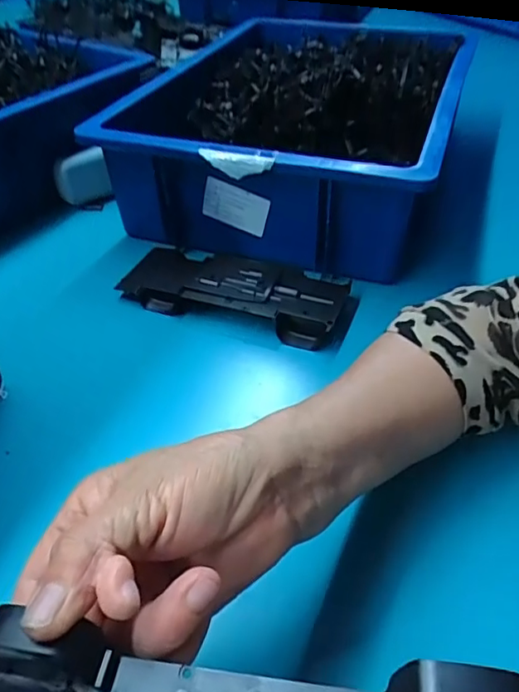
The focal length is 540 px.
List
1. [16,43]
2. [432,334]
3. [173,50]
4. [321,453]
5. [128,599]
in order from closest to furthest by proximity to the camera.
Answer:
1. [128,599]
2. [321,453]
3. [432,334]
4. [16,43]
5. [173,50]

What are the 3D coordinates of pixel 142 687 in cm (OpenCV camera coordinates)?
(-3.6, 10.6, 16.8)

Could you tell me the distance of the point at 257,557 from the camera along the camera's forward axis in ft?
0.705

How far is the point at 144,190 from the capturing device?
1.655ft

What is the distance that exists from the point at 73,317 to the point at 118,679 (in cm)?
35.8

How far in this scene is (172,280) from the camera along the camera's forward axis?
48.6cm

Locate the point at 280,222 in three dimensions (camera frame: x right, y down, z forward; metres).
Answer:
(0.019, -0.111, 0.492)

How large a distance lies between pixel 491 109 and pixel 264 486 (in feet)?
2.206

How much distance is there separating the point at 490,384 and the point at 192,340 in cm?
23.8

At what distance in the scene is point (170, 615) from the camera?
0.180 m

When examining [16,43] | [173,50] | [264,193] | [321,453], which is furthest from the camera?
[173,50]

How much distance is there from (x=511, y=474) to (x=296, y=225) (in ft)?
0.893

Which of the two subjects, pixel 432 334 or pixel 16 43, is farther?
pixel 16 43

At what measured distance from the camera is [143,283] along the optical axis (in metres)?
0.485

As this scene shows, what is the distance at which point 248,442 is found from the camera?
219mm

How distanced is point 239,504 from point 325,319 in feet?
0.812

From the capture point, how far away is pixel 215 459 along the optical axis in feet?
0.683

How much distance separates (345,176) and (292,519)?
28.9 centimetres

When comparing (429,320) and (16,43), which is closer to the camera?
(429,320)

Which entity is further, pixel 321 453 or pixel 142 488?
pixel 321 453

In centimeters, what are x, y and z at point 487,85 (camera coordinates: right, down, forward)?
(27.4, -31.3, 65.6)

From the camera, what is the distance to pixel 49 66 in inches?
24.38

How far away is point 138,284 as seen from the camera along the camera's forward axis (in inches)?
19.08
